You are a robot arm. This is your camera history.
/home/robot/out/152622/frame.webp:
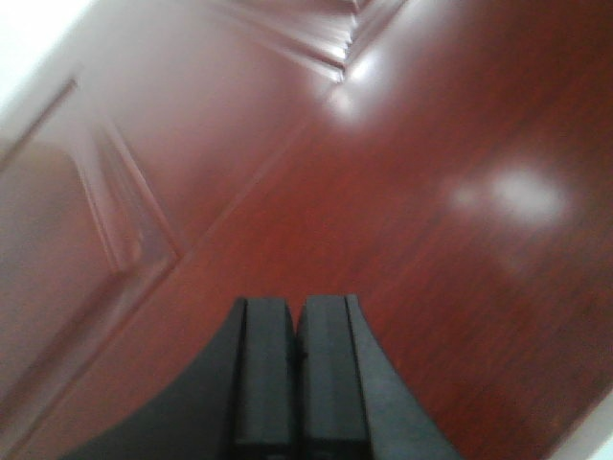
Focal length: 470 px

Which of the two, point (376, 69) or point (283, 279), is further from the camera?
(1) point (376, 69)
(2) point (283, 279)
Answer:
1
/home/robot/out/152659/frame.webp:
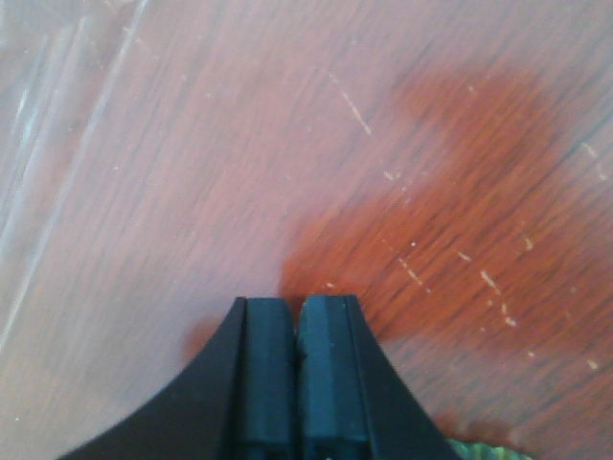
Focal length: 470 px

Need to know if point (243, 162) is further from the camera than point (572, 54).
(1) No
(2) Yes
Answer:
2
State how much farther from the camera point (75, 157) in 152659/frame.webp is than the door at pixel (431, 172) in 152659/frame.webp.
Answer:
3.3 centimeters
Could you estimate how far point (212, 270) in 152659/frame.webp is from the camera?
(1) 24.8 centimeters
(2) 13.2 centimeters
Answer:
2
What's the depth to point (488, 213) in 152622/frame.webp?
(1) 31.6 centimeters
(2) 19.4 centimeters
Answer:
2
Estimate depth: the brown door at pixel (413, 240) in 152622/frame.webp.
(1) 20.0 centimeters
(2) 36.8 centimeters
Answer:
1
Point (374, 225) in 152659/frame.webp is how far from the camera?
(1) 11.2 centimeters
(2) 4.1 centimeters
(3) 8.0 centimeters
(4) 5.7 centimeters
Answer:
1
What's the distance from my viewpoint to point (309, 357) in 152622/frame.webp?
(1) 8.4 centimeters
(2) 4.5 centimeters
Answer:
1
